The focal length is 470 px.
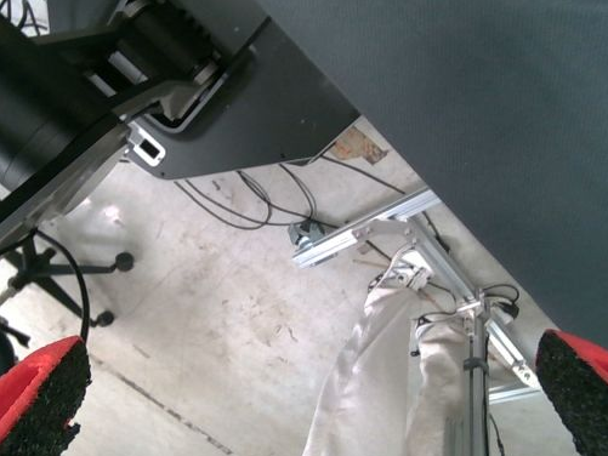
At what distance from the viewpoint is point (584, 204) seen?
0.17 metres

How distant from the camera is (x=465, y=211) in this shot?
186 mm

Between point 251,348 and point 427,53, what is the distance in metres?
1.89

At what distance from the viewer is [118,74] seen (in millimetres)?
738

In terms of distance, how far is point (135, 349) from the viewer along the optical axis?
7.294 ft

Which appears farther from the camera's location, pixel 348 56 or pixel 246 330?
pixel 246 330

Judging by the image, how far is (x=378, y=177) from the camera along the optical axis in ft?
4.21

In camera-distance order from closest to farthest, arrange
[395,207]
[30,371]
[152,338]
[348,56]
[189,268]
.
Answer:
[30,371] < [348,56] < [395,207] < [189,268] < [152,338]

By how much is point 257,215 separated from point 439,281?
22.97 inches

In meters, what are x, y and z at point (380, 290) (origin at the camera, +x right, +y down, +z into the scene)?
(0.221, 0.183, 1.382)

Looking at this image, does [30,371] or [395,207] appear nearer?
[30,371]

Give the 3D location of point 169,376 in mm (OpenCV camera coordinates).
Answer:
(-677, 746, 2289)

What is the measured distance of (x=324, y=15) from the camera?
15.6cm

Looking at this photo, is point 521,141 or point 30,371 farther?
point 521,141

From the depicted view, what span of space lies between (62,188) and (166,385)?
2189 millimetres

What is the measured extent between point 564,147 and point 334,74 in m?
0.08

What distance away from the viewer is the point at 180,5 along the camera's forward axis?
810mm

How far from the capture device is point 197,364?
2140 millimetres

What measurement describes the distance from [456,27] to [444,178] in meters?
0.05

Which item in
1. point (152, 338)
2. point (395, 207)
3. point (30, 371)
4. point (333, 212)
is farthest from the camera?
point (152, 338)

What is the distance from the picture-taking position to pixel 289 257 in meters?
1.56

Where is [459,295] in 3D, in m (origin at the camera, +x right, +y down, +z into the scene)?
(0.414, 0.181, 1.277)

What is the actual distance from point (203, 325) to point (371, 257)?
2.796 ft
